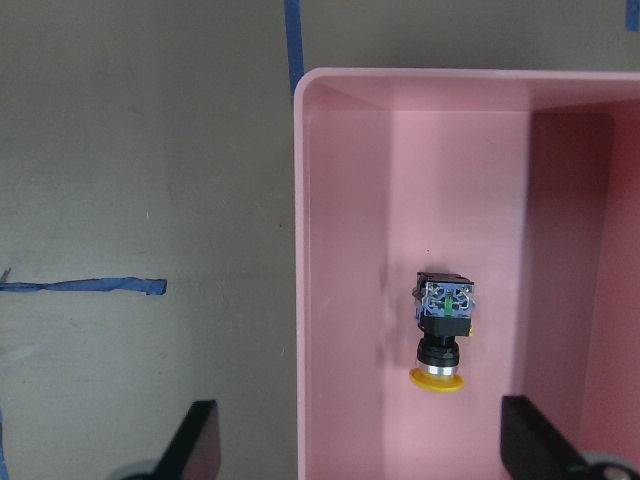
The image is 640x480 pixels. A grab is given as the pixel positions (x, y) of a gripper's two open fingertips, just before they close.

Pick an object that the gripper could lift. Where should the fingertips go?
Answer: [[382, 335], [494, 295]]

